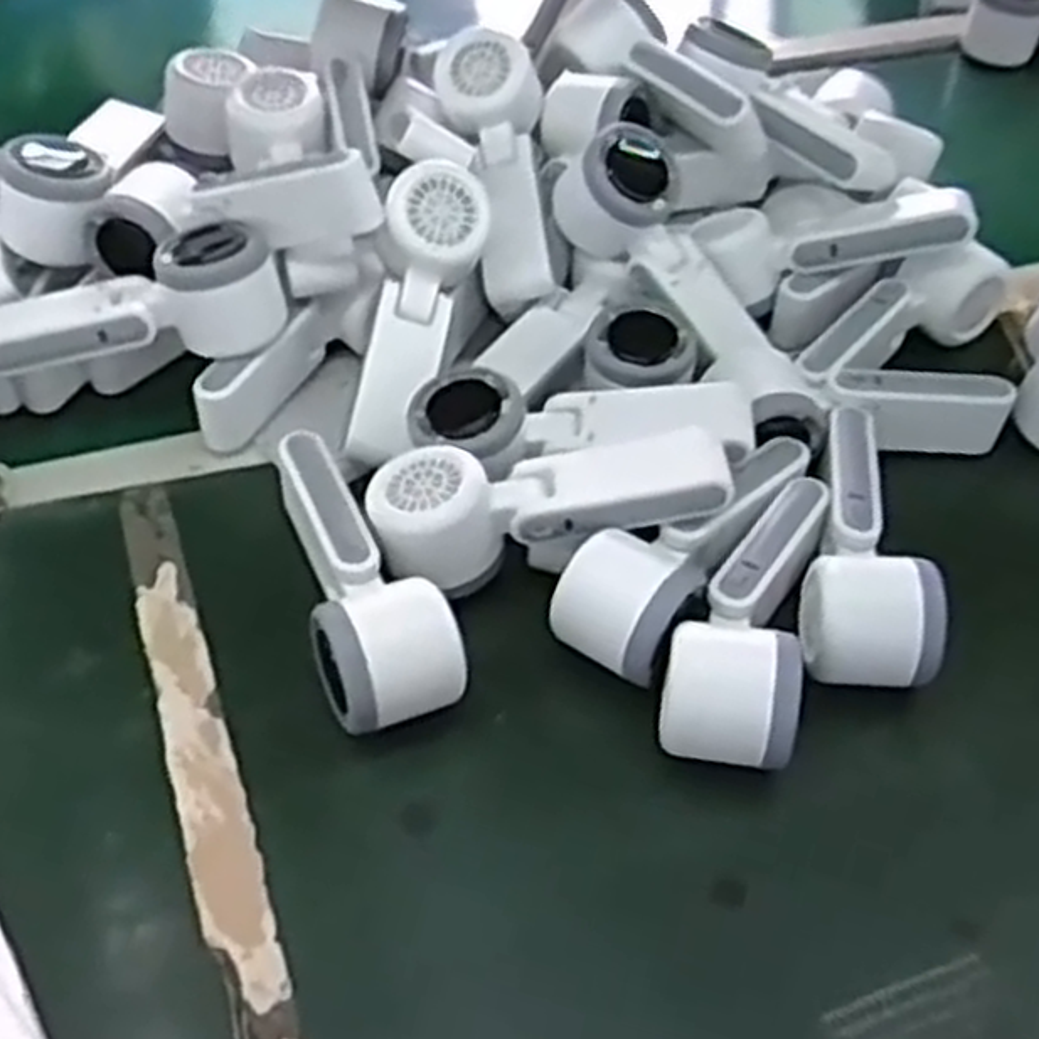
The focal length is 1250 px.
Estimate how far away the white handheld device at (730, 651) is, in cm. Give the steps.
Edge pixels: (794, 480), (752, 769)
Real size ≈ 13.4 cm
Size in pixels = sqrt((794 - 752)^2 + (769 - 480)^2) = 292 px
Distance from the camera = focal length * real size / size in pixels = 1250 * 13.4 / 292 = 57.4 cm
